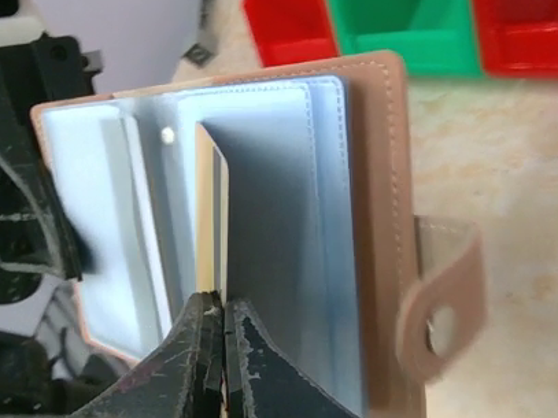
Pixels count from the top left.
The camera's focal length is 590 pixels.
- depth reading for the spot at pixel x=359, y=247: 5.6 inches.
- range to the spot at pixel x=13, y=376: 18.3 inches.
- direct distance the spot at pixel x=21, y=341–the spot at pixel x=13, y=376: 1.5 inches.
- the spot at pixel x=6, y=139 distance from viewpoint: 9.6 inches.
